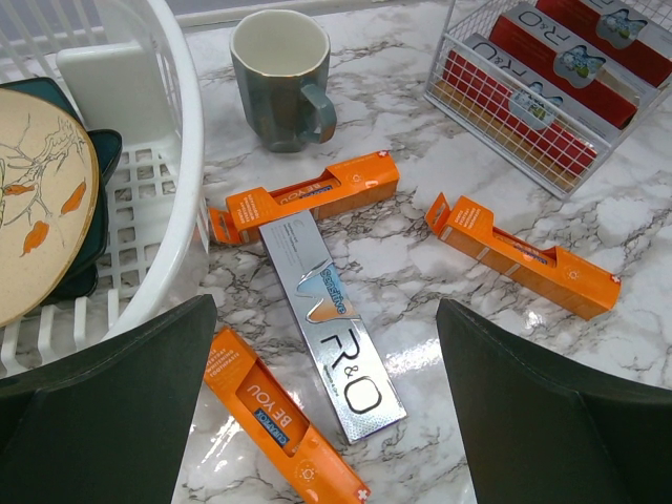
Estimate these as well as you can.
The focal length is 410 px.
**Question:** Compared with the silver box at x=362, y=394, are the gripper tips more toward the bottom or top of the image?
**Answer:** top

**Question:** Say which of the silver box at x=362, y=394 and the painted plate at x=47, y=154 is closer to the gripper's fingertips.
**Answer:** the silver box

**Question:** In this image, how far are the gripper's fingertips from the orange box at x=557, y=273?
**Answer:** around 28.5 centimeters

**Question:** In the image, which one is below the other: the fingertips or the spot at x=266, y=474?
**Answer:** the spot at x=266, y=474

